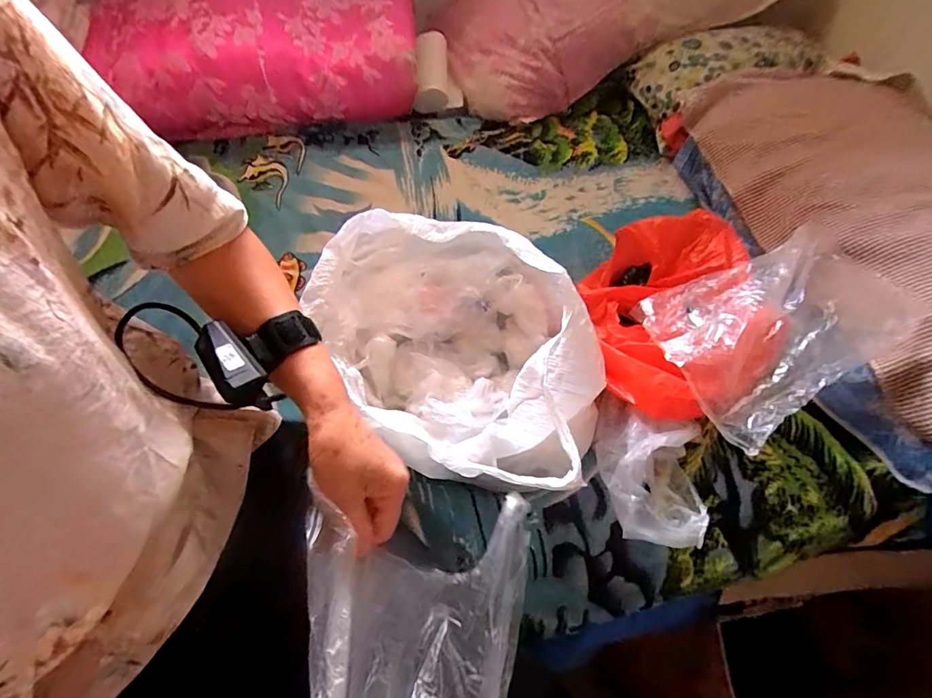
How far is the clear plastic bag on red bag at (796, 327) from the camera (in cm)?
54.4
